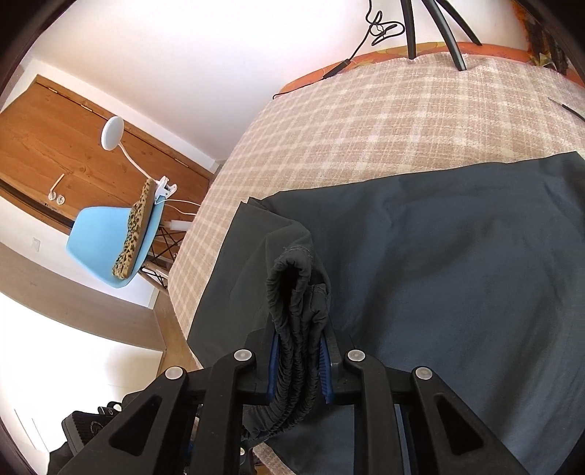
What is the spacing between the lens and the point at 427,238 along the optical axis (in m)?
0.134

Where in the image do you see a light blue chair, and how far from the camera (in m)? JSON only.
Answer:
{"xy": [109, 249], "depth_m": 0.794}

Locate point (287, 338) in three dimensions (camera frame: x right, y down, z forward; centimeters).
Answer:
(-0.3, 3.8, 9.6)

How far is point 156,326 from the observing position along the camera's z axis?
140.8cm

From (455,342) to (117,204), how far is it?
4.637 ft

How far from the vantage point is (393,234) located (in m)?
0.153

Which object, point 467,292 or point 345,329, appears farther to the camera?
point 345,329

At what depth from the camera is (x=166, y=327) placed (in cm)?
132.8

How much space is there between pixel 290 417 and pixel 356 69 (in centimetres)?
47.2

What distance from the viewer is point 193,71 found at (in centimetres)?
56.8

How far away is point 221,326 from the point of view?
254 millimetres

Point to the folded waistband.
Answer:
(295, 292)

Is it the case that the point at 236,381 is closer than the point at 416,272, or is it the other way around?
the point at 236,381

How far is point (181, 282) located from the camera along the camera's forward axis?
41.6cm

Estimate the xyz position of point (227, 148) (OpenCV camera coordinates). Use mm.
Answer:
(-412, -644, 1239)

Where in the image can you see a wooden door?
(55,146)

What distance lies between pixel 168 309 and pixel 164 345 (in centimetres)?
25.8

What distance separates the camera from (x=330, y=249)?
0.618 feet

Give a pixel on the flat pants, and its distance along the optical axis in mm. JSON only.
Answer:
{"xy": [456, 274], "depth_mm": 113}

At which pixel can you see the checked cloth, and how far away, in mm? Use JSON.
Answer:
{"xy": [383, 121], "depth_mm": 211}

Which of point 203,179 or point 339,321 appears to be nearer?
point 339,321

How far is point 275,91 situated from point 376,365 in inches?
29.74
